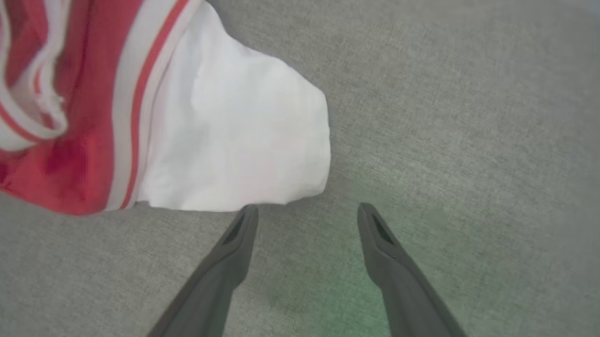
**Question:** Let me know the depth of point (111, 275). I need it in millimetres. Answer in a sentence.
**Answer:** Seen from the camera, point (111, 275) lies at a depth of 123 millimeters.

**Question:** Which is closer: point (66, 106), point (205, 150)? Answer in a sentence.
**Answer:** When point (66, 106) and point (205, 150) are compared by distance to the camera, the closer is point (66, 106).

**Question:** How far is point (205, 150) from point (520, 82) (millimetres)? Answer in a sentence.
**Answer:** The real-world distance between point (205, 150) and point (520, 82) is approximately 194 millimeters.

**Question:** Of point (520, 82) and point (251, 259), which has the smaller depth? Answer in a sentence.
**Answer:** In the comparison between point (520, 82) and point (251, 259), the closer to the camera is point (251, 259).

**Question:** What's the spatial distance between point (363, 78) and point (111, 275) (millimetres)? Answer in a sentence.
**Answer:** The straight-line distance between point (363, 78) and point (111, 275) is 173 millimeters.

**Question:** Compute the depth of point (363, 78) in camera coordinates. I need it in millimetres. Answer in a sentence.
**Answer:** The depth of point (363, 78) is 144 millimeters.

